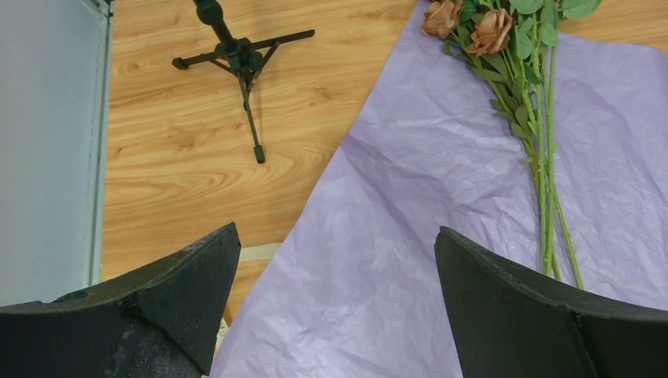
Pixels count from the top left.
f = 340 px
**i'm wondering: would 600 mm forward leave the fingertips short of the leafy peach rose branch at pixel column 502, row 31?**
No.

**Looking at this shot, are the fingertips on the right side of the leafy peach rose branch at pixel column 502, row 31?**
No.

